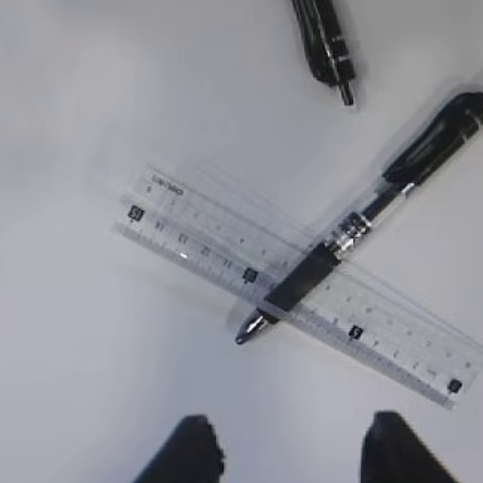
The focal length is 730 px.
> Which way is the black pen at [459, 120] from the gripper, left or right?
The answer is right.
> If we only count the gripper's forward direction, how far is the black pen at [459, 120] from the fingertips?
I'd say 18.2 cm.
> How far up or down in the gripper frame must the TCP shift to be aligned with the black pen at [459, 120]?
You need 1.3 cm up.
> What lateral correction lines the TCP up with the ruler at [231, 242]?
Roughly 1.9 cm to the left for the ruler.
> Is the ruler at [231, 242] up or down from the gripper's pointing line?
Move down.
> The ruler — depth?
29.8 cm, roughly.
